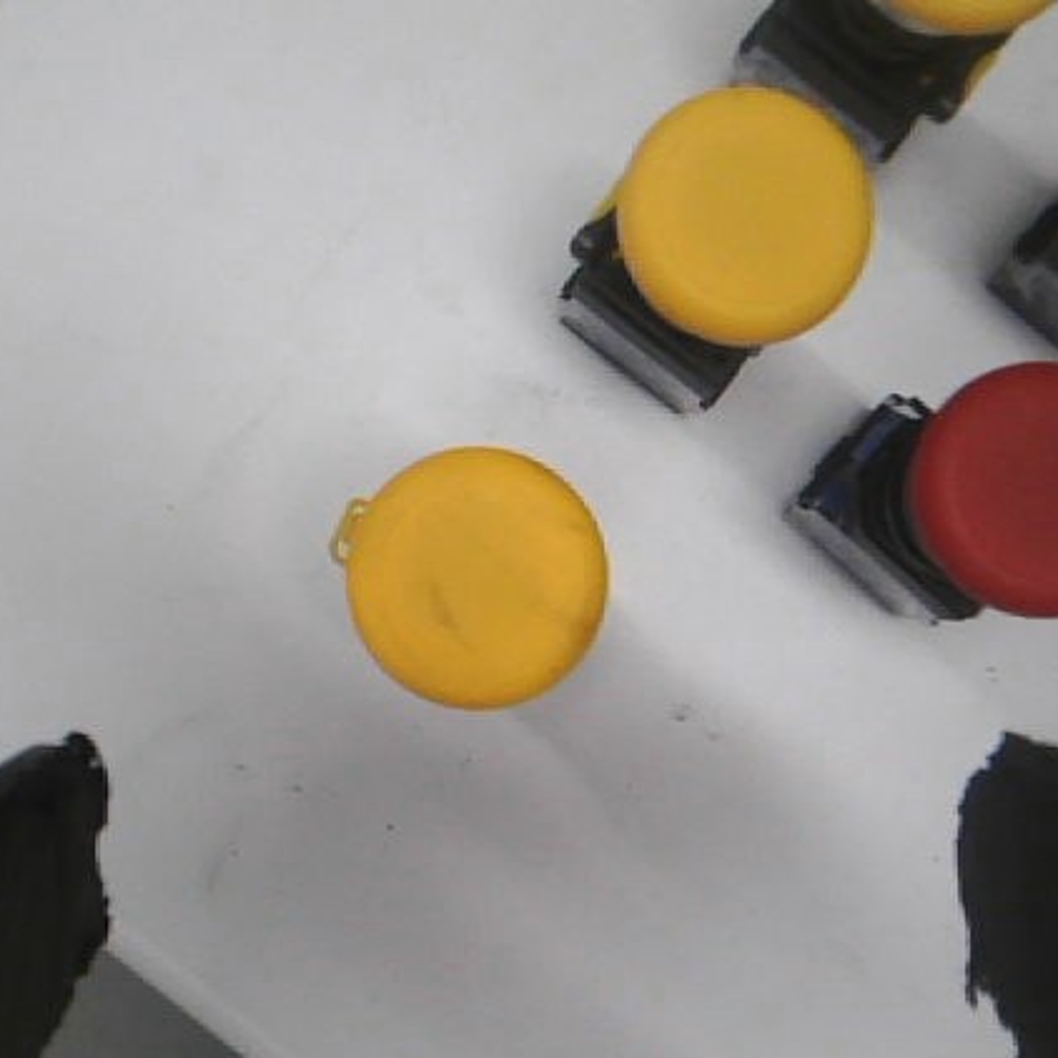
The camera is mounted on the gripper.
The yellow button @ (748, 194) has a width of 37 mm.
